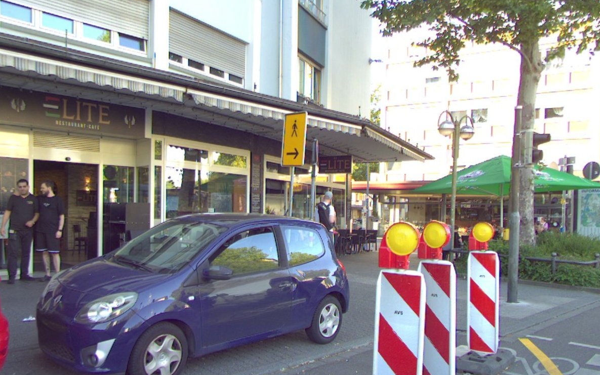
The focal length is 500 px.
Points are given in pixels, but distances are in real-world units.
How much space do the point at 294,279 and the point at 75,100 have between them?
6.43 metres

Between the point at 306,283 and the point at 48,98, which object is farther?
the point at 48,98

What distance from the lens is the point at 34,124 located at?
31.2 ft

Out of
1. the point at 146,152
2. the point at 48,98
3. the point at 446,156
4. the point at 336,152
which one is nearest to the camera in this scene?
the point at 48,98

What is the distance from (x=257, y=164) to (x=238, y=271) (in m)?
8.68

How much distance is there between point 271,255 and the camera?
5.68 metres

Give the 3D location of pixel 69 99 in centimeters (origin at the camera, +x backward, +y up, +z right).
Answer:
(-940, 164, -447)

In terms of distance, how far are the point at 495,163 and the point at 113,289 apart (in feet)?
46.4

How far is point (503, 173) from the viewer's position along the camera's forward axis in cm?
1463

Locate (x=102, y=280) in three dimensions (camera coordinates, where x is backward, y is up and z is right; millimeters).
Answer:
(-4294, -794, -1768)

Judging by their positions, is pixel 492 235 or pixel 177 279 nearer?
pixel 177 279

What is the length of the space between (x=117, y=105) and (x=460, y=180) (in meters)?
10.4

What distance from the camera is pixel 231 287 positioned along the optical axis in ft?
15.8

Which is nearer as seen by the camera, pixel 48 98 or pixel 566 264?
pixel 48 98

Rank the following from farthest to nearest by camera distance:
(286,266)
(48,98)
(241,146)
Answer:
(241,146) > (48,98) > (286,266)

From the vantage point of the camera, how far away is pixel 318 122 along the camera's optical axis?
11.6 m

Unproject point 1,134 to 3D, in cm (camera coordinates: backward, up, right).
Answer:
(-910, 98, -570)

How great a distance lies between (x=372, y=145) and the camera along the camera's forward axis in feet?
58.4

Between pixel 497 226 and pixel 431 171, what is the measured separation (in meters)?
18.5

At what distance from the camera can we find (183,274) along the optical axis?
4.44 meters

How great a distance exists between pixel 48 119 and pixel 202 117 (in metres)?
3.82

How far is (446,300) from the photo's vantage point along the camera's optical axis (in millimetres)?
9021

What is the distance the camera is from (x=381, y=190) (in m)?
35.5
